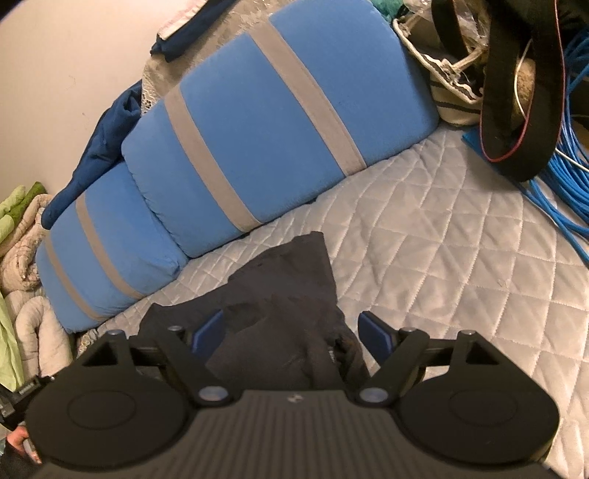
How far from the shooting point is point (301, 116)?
0.400 m

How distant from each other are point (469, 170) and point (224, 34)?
0.530m

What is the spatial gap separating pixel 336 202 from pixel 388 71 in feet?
0.761

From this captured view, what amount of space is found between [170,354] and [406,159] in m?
0.430

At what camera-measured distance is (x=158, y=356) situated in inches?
3.24

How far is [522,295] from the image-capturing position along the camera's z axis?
0.581ft

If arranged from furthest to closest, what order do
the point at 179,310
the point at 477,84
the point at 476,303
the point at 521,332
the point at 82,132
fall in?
1. the point at 82,132
2. the point at 179,310
3. the point at 477,84
4. the point at 476,303
5. the point at 521,332

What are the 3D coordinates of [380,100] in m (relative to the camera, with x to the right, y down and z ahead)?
(0.137, -0.235, 0.372)

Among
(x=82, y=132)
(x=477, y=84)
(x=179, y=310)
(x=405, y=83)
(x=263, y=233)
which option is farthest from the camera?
(x=82, y=132)

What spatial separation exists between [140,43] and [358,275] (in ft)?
2.857

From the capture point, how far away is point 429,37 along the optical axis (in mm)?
298

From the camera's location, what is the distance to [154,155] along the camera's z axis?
1.542ft

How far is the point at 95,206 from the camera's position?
0.537m

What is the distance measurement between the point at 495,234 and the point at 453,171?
0.129m

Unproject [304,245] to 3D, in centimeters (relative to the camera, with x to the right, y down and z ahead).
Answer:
(1.6, -0.7, 36.5)

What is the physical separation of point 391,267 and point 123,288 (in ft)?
2.090

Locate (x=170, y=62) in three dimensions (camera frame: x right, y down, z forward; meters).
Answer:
(-0.269, -0.414, 0.462)

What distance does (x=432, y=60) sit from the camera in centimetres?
30.2

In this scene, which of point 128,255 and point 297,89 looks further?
point 128,255

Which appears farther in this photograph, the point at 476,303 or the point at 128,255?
the point at 128,255

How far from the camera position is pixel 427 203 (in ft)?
1.034

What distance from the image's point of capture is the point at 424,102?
36.8cm
